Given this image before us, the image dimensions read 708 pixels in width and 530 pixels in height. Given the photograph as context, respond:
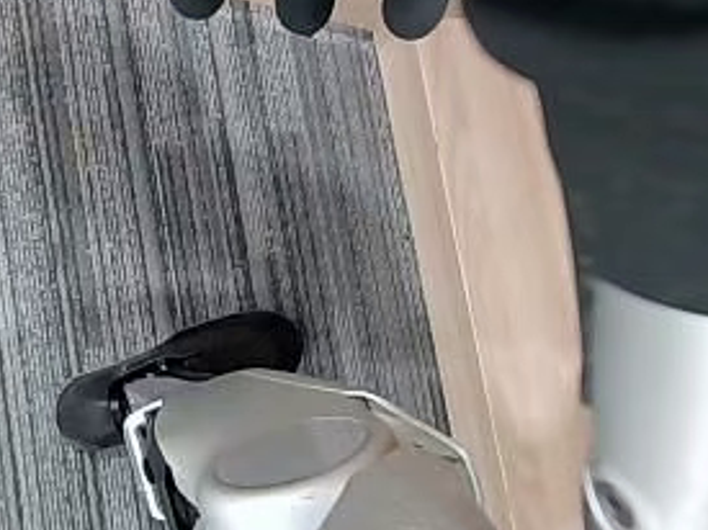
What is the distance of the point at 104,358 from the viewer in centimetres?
57.7

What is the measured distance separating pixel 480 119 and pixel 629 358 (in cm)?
58.2

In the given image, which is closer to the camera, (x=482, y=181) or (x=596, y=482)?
(x=596, y=482)

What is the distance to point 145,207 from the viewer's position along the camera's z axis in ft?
1.96

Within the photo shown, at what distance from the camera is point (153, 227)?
598 mm

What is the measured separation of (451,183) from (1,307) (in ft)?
1.14

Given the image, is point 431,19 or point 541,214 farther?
point 541,214

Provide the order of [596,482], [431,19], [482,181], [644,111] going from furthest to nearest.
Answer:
[482,181] > [431,19] > [596,482] > [644,111]

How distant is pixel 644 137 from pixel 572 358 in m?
0.61

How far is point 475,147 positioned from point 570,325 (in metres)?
0.16

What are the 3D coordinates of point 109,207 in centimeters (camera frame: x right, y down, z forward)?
(-18.4, -4.4, 58.5)

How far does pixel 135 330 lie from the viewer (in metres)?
0.59

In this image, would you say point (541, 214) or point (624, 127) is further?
point (541, 214)

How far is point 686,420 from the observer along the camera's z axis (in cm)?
7.9

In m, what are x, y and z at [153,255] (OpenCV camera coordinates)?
(-0.153, -0.007, 0.597)

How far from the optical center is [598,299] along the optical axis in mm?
79

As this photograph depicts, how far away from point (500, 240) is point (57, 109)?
1.156 ft

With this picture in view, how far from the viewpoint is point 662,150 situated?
0.06 metres

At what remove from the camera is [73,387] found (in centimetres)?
55.7

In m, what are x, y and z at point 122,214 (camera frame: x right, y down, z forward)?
(-0.175, -0.038, 0.588)

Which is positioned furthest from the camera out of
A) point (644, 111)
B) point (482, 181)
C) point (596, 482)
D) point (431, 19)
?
point (482, 181)

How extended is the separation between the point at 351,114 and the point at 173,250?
0.19 m

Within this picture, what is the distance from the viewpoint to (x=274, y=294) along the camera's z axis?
63.4cm
